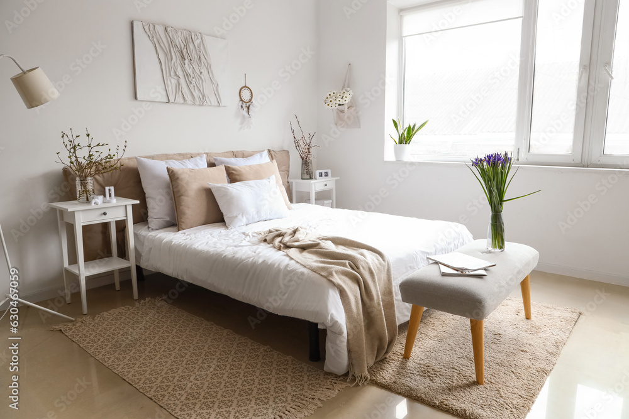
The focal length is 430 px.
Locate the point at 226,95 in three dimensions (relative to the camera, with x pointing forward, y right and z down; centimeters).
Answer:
(403, -83, -107)

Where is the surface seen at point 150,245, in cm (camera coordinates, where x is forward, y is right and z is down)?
(303, -116, 25)

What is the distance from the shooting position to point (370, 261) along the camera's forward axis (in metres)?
2.25

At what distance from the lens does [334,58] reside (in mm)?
4828

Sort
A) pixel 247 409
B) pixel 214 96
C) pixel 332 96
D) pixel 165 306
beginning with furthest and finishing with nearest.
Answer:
pixel 332 96
pixel 214 96
pixel 165 306
pixel 247 409

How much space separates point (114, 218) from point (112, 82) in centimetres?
110

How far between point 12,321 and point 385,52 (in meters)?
3.93

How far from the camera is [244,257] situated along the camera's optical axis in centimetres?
245

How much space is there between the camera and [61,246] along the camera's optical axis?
117 inches

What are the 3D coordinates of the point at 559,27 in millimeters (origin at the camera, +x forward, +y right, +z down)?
(3549, 2028, -1505)

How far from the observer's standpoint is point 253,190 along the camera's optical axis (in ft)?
10.9

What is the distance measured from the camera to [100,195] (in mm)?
3125

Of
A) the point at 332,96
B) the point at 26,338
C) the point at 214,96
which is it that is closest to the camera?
the point at 26,338

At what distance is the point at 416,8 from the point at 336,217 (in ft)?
8.25

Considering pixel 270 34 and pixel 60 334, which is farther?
pixel 270 34

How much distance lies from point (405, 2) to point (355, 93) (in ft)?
3.35

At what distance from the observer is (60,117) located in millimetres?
3027

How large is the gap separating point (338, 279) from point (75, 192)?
2099mm

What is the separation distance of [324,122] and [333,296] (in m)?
3.32

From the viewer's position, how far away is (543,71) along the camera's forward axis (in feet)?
12.0

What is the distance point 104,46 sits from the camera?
3.20m

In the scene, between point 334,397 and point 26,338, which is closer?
point 334,397

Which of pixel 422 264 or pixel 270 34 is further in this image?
pixel 270 34
